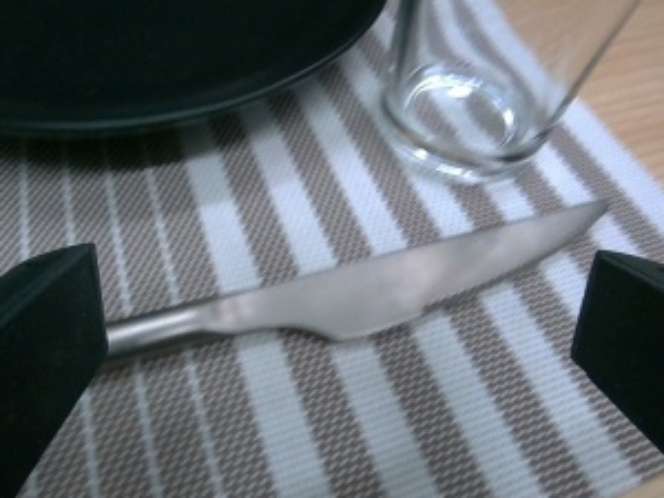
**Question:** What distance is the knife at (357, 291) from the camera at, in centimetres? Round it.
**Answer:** 13cm.

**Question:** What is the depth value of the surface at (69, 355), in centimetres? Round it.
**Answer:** The depth is 7cm.

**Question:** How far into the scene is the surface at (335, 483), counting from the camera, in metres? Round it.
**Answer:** That's 0.11m.

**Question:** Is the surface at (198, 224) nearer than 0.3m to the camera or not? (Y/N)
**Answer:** Y

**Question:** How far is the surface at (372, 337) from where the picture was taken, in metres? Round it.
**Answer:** The camera is 0.13m from the surface at (372, 337).

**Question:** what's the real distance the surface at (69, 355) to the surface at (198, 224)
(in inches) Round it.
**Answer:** I'd say 3in.

